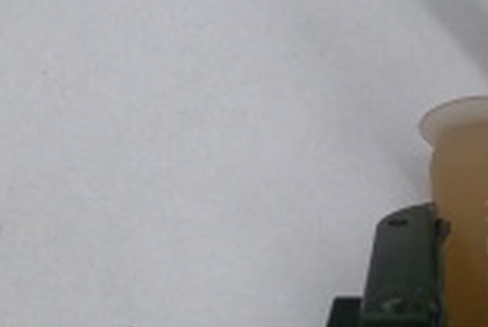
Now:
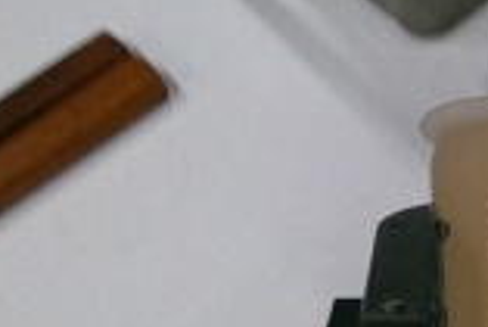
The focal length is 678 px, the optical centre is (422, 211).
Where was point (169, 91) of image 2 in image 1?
out of view
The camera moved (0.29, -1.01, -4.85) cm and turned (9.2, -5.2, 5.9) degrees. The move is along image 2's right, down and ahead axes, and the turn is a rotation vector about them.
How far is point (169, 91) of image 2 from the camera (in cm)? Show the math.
In image 1: out of view, so can't triangulate
Depth ≈ 20.8 cm
